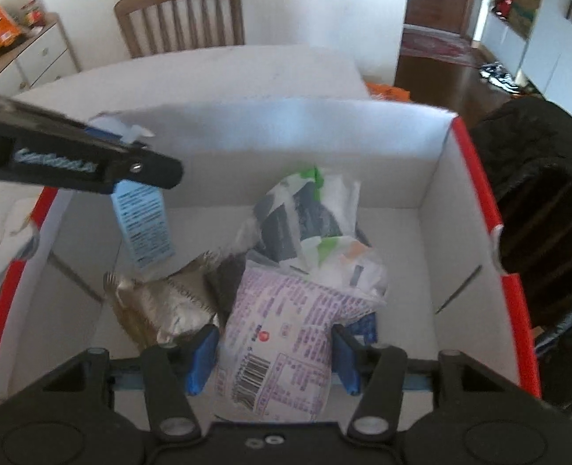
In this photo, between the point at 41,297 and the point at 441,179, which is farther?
the point at 441,179

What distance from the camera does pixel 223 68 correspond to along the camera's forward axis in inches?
17.38

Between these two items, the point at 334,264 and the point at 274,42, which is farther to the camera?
the point at 274,42

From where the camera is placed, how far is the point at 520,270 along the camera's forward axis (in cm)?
48.8

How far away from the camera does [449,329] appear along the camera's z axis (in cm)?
19.6

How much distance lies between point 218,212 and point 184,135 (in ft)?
0.268

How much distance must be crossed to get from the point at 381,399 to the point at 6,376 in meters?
0.192

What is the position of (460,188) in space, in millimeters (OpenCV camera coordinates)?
(112, -30, 188)

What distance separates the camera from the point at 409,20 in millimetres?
2219

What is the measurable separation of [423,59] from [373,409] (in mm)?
2484

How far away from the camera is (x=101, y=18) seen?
90.0 cm

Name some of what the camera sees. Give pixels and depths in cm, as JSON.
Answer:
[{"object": "wooden chair", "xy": [181, 15], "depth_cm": 93.8}, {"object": "carton", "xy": [144, 227], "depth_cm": 19.3}, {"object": "crumpled silver foil packet", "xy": [168, 306], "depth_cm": 19.5}, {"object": "purple-printed snack bag", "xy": [283, 337], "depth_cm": 12.2}]

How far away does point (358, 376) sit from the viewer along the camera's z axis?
0.091m

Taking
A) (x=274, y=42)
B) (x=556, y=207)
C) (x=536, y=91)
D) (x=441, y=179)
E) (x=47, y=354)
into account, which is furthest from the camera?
(x=536, y=91)

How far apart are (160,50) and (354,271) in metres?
1.215

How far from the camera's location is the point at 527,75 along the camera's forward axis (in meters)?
1.614

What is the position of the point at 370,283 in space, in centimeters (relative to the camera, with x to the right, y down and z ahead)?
(5.3, 3.2, 19.9)

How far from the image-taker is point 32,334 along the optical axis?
15.0 cm
